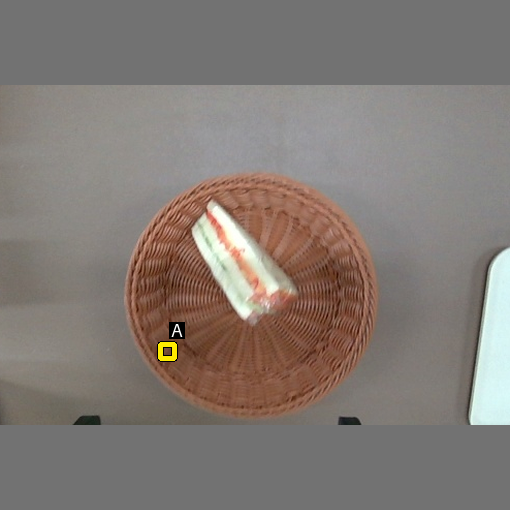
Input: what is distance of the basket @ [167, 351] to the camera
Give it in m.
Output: The basket @ [167, 351] sits about 0.506 m away.
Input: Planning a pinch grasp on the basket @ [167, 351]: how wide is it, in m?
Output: 0.288 m or so.
